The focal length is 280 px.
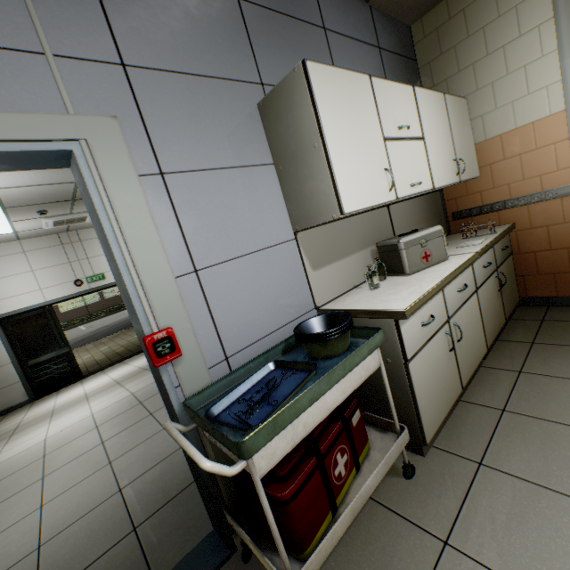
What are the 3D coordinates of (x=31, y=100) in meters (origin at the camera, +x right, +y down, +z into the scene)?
(-0.96, -0.70, 1.08)

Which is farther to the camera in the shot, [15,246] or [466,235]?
[15,246]

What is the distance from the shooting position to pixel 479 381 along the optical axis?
2.21m

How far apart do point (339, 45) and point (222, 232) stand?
198 centimetres

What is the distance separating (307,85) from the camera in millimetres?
1459

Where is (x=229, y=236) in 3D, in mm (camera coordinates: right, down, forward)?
(-308, -268, 1575)

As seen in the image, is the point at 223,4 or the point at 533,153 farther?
the point at 533,153

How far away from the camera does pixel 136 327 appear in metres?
1.38

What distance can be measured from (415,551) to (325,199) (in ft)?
5.68

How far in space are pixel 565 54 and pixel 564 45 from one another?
7 cm

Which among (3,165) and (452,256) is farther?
(452,256)

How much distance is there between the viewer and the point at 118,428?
125 inches

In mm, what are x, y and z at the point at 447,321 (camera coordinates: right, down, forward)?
(1100, 250, 1929)

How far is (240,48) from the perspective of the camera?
170 centimetres

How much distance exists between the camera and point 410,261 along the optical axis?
6.89 feet

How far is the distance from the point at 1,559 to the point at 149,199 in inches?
102

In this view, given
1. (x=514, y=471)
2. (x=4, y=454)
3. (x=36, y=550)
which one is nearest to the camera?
(x=514, y=471)

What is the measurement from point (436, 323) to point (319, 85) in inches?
60.8

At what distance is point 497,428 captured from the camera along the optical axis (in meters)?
1.75

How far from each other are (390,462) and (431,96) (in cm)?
272

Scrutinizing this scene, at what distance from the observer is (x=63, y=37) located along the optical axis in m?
1.15

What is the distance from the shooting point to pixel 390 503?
1.50 metres

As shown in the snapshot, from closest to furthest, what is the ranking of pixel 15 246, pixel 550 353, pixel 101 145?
pixel 101 145 < pixel 550 353 < pixel 15 246
